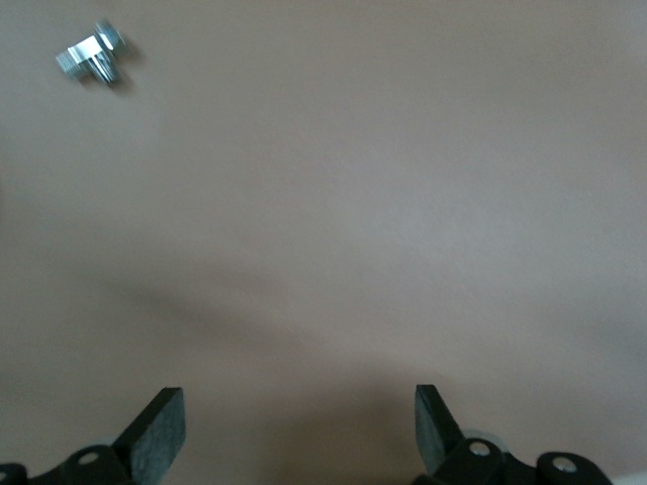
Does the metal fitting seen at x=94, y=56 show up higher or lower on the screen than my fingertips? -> In the photo, the metal fitting seen at x=94, y=56 appears higher than the fingertips.
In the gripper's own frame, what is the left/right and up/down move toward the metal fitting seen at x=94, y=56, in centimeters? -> Go 19.1 centimeters to the left and 21.2 centimeters up.
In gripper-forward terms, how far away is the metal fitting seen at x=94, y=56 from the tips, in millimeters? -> Looks like 190 millimeters.
